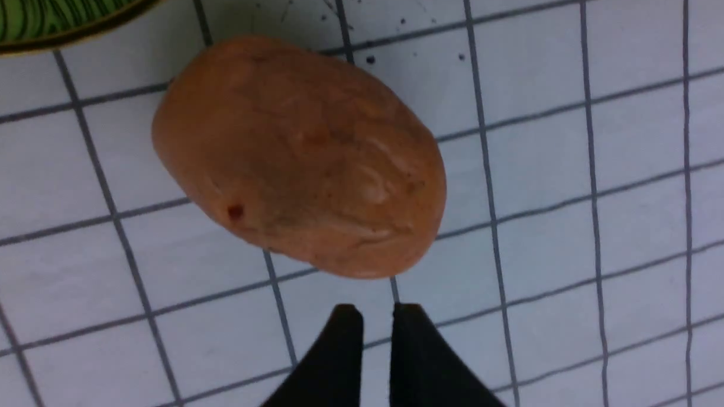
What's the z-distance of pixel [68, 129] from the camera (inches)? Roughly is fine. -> 7 in or so.
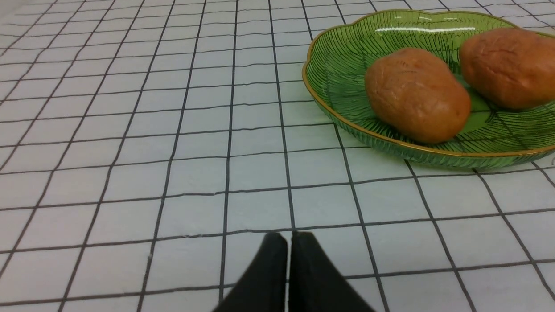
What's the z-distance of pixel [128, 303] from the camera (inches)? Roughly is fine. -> 9 in or so.
